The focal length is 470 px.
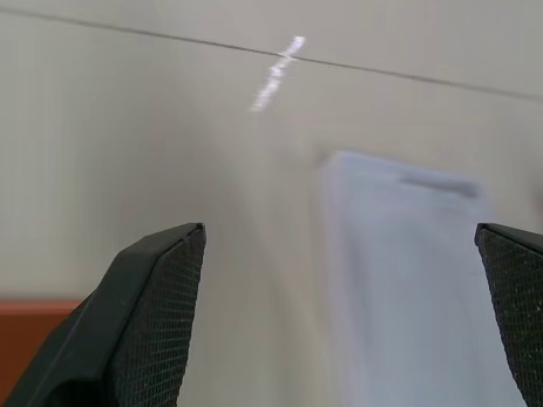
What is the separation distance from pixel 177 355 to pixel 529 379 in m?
0.06

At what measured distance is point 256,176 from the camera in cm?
21.7

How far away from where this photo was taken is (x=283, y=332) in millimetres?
191

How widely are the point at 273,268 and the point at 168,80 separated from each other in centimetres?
10.1

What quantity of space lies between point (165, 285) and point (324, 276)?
0.14 m

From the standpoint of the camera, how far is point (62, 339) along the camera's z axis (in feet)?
0.21

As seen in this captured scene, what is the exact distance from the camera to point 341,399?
0.19 meters

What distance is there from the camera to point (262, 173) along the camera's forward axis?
8.63 inches

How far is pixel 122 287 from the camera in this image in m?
0.07

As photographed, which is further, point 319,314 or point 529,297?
point 319,314

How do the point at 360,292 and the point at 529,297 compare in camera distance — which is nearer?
the point at 529,297

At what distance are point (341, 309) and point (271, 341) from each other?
3.8cm

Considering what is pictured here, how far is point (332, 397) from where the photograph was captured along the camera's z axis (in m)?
0.19

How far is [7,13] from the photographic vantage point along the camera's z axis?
7.84 inches

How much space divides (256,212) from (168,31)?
103mm

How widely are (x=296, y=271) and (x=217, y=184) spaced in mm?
52

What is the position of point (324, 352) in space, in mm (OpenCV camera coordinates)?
(22, 63, 195)

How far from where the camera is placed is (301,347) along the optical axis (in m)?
0.19

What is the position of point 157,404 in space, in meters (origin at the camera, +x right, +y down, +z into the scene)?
(-0.018, 0.031, 0.073)

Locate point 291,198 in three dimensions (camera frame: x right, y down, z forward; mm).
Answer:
(10, -2, 220)
